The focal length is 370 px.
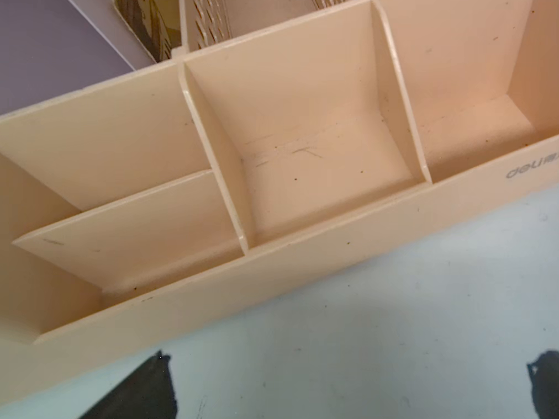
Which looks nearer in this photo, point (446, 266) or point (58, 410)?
point (446, 266)

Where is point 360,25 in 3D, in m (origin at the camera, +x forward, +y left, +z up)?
(0.144, -0.034, 0.072)

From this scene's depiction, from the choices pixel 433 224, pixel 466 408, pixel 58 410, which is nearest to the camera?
pixel 466 408

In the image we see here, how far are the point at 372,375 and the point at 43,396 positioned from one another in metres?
0.152

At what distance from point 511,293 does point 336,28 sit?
5.32 inches

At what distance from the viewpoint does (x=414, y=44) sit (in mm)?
158

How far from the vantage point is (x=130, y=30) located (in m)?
0.174

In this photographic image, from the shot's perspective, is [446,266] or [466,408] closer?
[466,408]

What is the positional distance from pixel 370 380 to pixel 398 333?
22 mm

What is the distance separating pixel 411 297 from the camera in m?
0.172

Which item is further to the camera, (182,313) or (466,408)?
(182,313)

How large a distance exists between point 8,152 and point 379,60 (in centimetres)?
15.3

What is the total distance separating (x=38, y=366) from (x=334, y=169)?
14.3 cm

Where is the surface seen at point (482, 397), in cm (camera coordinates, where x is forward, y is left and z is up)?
(14.6, -8.2, -7.1)

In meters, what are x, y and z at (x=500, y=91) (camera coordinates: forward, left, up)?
(0.189, -0.128, 0.064)

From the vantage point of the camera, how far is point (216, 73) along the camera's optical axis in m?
0.154

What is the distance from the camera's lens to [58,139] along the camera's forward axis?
16.8 cm

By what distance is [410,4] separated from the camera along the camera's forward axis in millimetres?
140

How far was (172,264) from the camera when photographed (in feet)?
0.652

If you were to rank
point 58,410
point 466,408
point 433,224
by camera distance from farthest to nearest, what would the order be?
point 58,410, point 433,224, point 466,408

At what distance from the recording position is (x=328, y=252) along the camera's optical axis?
165 millimetres

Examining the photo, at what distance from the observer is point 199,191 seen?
16.3 cm

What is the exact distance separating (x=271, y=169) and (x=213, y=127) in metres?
0.041
